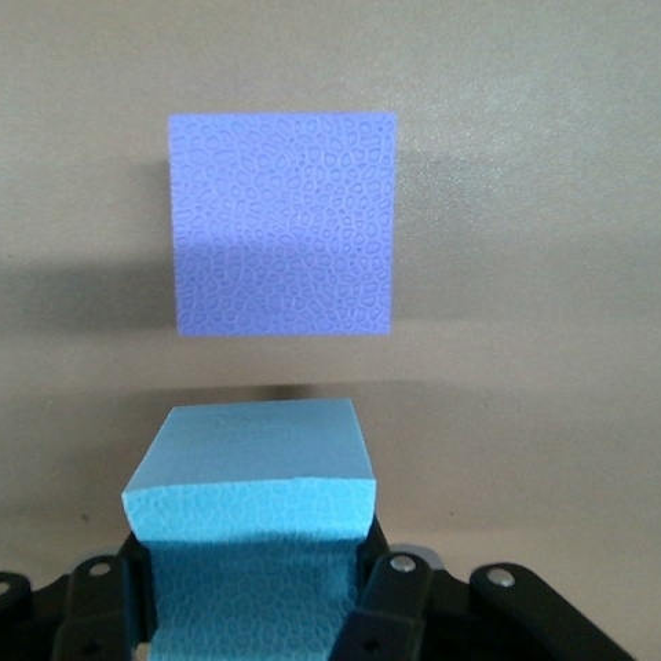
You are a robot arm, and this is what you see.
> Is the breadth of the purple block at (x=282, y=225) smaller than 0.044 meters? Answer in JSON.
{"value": false}
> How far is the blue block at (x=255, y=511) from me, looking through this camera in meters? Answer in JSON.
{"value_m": 0.129}
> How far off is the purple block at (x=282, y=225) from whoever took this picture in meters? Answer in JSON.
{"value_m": 0.133}
